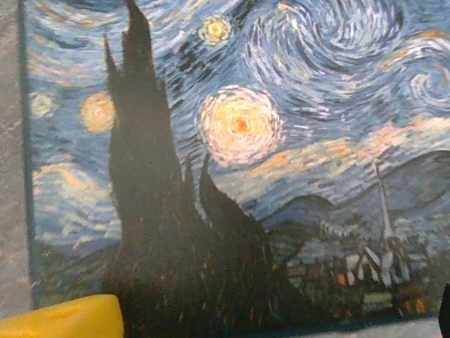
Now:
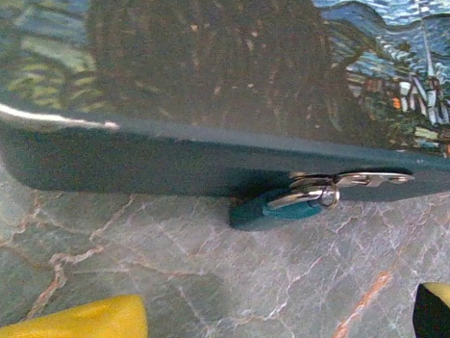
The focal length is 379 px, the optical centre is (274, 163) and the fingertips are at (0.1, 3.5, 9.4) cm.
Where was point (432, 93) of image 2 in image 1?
[388, 255]
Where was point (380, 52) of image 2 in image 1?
[324, 236]
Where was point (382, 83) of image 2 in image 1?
[325, 266]
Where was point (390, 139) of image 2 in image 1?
[334, 314]
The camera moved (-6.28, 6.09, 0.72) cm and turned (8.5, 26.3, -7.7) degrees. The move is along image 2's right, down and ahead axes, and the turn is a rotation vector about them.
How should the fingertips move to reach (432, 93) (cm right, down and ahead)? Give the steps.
Same point in image 1: (388, 255)
Lens distortion: small
With the camera's turn undone = (388, 255) rotated by (-8.5, -26.3, 7.7) degrees = (194, 318)
Parallax in x = 194 - 432 = -238 px
Pixels from centre = 194 - 274 = -80 px
Depth = (focal length * move right - pixels from centre * move ahead) / parallax = (379 * (-6.28) - (-80) * 0.72) / (-238) = (-2380.12 - (-57.6)) / (-238) = -2322.52 / (-238) = 9.8 cm
Right of the camera = (x - centre x) * depth / focal length = (432 - 274) * 9.8 / 379 = 4.1 cm
Down from the camera = (y - centre y) * depth / focal length = (93 - 163) * 9.8 / 379 = -1.8 cm
Offset = (right, down, depth) - fingertips = (4.1, -1.8, 9.8) - (0.1, 3.5, 9.4) = (4.0, -5.3, 0.4) cm
Between the fingers? no
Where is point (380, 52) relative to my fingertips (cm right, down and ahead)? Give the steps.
Same point in image 1: (324, 236)
Lens distortion: small
With the camera's turn undone = (324, 236) rotated by (-8.5, -26.3, 7.7) degrees = (128, 297)
Parallax in x = 128 - 380 = -252 px
Pixels from centre = 128 - 274 = -146 px
Depth = (focal length * move right - pixels from centre * move ahead) / parallax = (379 * (-6.28) - (-146) * 0.72) / (-252) = (-2380.12 - (-105.12)) / (-252) = -2275 / (-252) = 9.0 cm
Right of the camera = (x - centre x) * depth / focal length = (380 - 274) * 9.0 / 379 = 2.5 cm
Down from the camera = (y - centre y) * depth / focal length = (52 - 163) * 9.0 / 379 = -2.6 cm
Offset = (right, down, depth) - fingertips = (2.5, -2.6, 9.0) - (0.1, 3.5, 9.4) = (2.4, -6.1, -0.4) cm
Between the fingers? no
